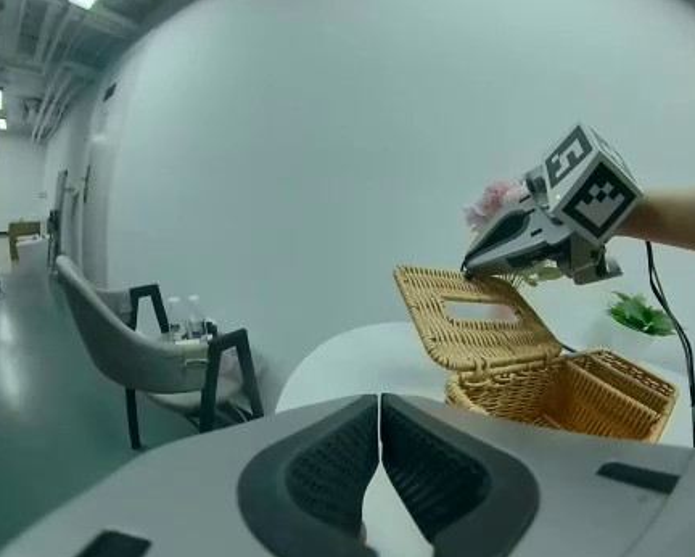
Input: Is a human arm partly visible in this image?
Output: Yes, part of an arm is visible at the right side of the image.
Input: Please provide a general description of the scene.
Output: The photo shows an indoor space with pale walls, in which a gripper bearing a cube of black-and-white markers is holding the lid of a woven basket on a white table. Flowers and a green plant are near the basket, and a chair with bottles on it stands to the left. The jaws of another gripper appear in the foreground.
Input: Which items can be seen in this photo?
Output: The photo shows a wicker basket, a white table, a chair, plastic bottles, pink flowers, a green plant, a cube with printed markers, part of an arm and two grippers.
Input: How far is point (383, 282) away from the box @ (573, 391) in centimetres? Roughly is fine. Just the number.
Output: 54
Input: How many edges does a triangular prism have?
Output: Nine edges
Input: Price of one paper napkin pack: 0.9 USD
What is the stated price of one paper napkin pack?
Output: 0.9 USD
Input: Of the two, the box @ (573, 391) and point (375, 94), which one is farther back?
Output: point (375, 94)
